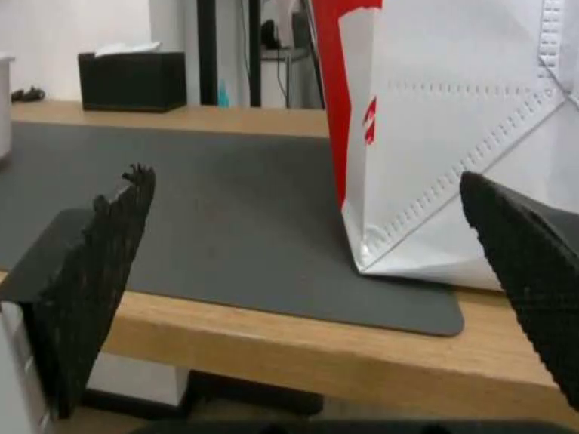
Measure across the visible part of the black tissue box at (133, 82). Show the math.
Physical size ≈ 22.4 cm
Opposite edges: (81, 82), (185, 82)
Size in pixels = 185 − 81 = 104 px
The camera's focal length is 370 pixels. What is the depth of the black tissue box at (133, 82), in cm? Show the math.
Distance from the camera = focal length × physical size / size in pixels = 370 × 22.4 / 104 = 79.7 cm
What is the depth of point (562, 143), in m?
0.215
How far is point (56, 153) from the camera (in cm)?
51.3
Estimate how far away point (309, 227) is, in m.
0.339
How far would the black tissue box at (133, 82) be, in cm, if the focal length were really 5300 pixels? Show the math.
Distance from the camera = focal length × physical size / size in pixels = 5300 × 22.4 / 104 = 1141.5 cm
